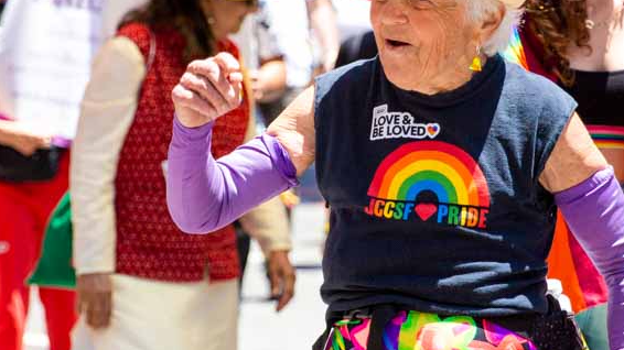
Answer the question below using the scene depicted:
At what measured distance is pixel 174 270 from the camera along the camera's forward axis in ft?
16.5

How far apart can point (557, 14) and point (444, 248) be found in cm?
103

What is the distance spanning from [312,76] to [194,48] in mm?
3221

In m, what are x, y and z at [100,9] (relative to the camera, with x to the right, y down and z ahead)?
(-0.88, -0.69, 7.11)

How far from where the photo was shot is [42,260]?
5.50m

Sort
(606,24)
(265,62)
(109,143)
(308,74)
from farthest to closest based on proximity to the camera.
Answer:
(308,74)
(265,62)
(109,143)
(606,24)

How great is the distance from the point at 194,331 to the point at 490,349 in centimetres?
202

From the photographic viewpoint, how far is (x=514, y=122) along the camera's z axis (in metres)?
3.24

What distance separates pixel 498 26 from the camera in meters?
3.36

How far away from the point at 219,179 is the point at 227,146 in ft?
6.05

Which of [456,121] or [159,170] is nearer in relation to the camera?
[456,121]

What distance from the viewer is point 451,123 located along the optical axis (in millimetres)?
3220

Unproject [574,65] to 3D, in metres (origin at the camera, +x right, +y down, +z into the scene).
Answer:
(0.63, -0.26, 4.07)

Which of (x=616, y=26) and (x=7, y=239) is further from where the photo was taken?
(x=7, y=239)

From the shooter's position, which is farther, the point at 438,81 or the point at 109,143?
the point at 109,143

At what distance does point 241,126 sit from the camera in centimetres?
518

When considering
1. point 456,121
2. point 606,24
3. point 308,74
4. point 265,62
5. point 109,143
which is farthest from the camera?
point 308,74

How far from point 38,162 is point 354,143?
3.83 metres

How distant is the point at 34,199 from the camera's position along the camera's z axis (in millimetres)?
7041

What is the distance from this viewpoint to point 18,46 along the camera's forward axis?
684 centimetres

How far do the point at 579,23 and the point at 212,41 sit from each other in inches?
55.3

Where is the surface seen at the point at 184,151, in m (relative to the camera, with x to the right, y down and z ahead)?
(-0.24, -0.04, 3.16)

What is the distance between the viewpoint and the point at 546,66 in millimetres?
4010
